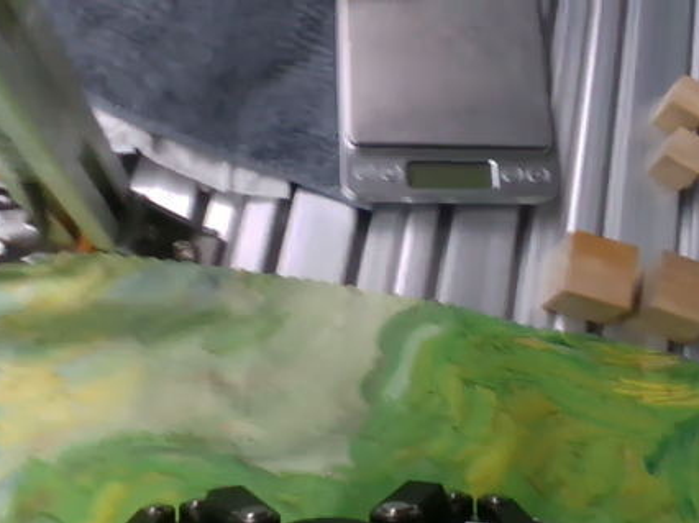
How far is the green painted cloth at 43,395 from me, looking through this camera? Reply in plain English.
From where the picture was taken, the green painted cloth at 43,395 is about 13.0 in away.
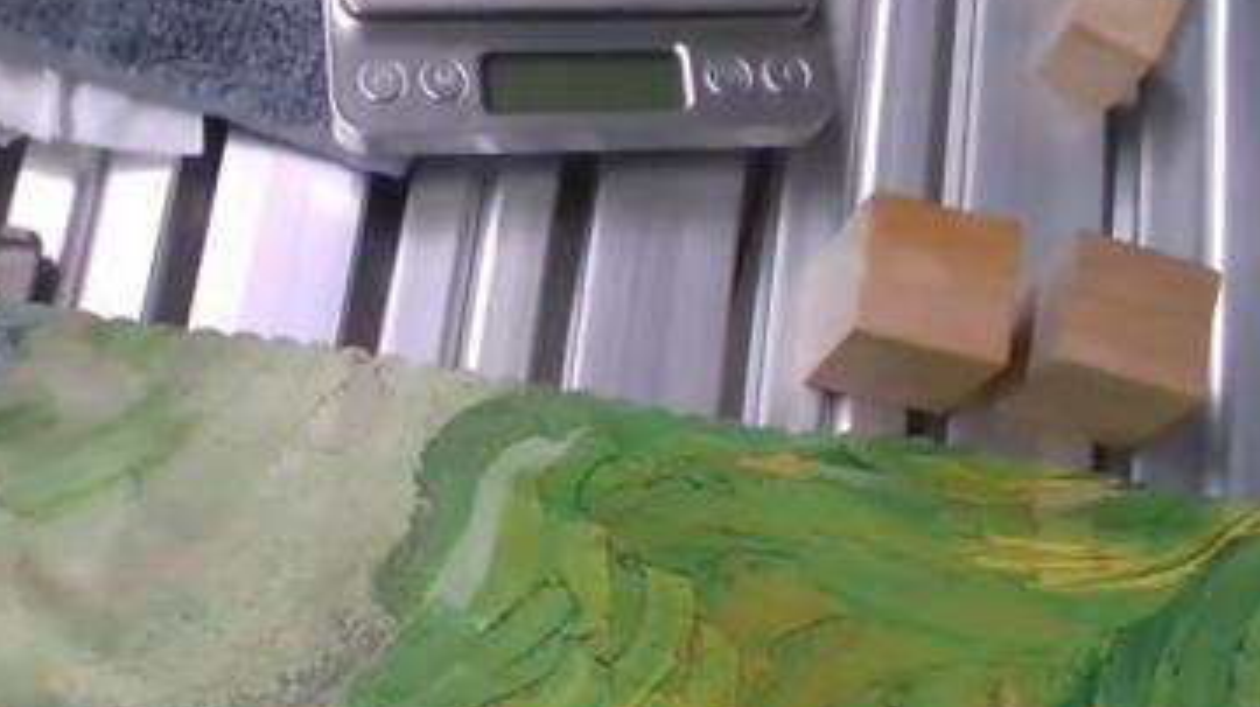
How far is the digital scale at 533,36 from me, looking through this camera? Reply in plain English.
From where the picture was taken, the digital scale at 533,36 is about 12.9 in away.
